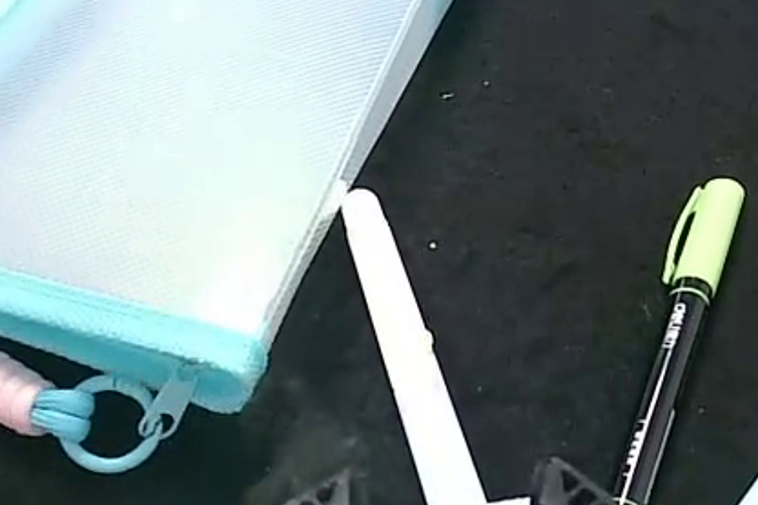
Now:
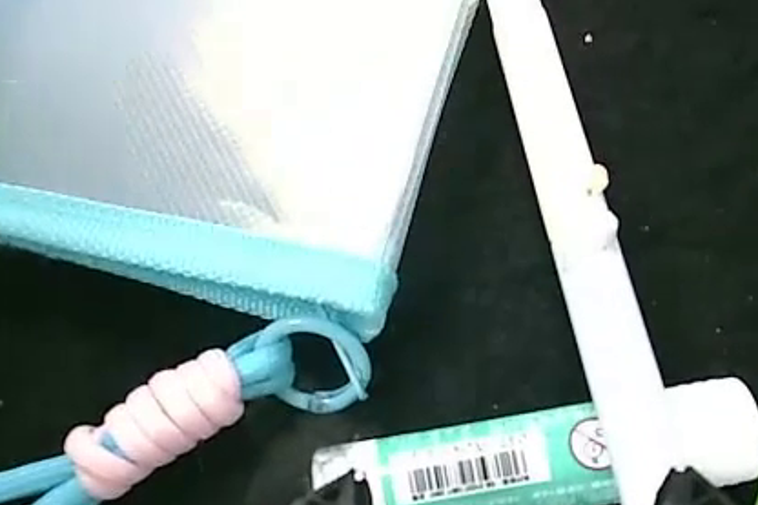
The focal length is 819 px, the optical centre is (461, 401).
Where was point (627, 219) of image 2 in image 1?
[459, 378]
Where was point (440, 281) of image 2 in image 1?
[308, 429]
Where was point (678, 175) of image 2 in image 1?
[504, 348]
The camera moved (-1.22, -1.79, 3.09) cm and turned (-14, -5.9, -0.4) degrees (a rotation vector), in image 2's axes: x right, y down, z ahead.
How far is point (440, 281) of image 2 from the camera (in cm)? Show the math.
In image 1: (308, 429)
Lens distortion: small
With the camera's turn undone = (308, 429) rotated by (14, 5.9, 0.4) degrees = (392, 226)
Shift in y = 226 - 281 = -55 px
Pixels from centre = 226 - 401 = -175 px
Depth = (focal length * move down - pixels from centre * move ahead) / shift = (819 * (-1.79) - (-175) * 3.09) / (-55) = (-1466.01 - (-540.75)) / (-55) = -925.26 / (-55) = 16.8 cm
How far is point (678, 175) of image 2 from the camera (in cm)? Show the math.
In image 1: (504, 348)
Lens distortion: small
With the camera's turn undone = (504, 348) rotated by (14, 5.9, 0.4) degrees = (595, 138)
Shift in x = 595 - 678 = -83 px
Pixels from centre = 595 - 461 = 134 px
Depth = (focal length * move right - pixels from centre * move ahead) / shift = (819 * (-1.22) - 134 * 3.09) / (-83) = (-999.18 - 414.06) / (-83) = -1413.24 / (-83) = 17.0 cm
